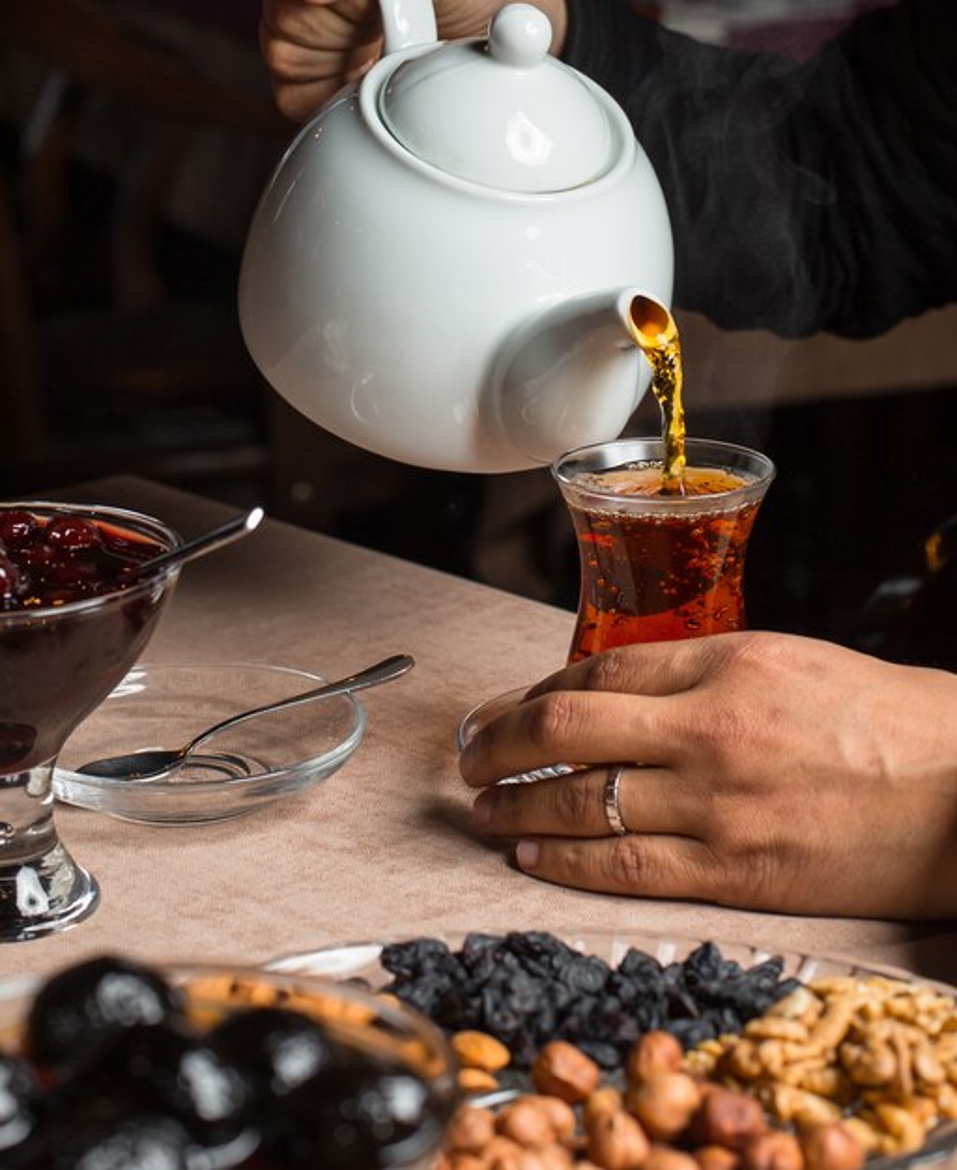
Query: Find the real distance, not the image one, between the glass bowl at (219, 757) and the metal spoon at (178, 756). In millimetres, please. A rough figure will do.
Result: 17
Query: What is the depth value of the metal spoon at (178, 756)? In millimetres, please. A rough figure will do.
Result: 878
Query: How far off is the nut at (664, 1103) from whoever took this picture? In millimetres, please. A rough figure will do.
Result: 650
Query: What's the distance to the silver ring at (615, 800) from the camera position? In millimetres, please. A rough figure will do.
Result: 801
Query: Estimate the camera's range to the glass bowl at (219, 757). In millimetres, please. A rough figure will do.
Result: 890
Query: Give an estimate of the distance between the nut at (664, 1103) and the silver ring at (615, 800). In millimetres, please. A rough figure will do.
Result: 163
Query: Please give distance of the spot at (445, 240) from the spot at (462, 838). In millimetres, please. A rough figure will do.
Result: 194
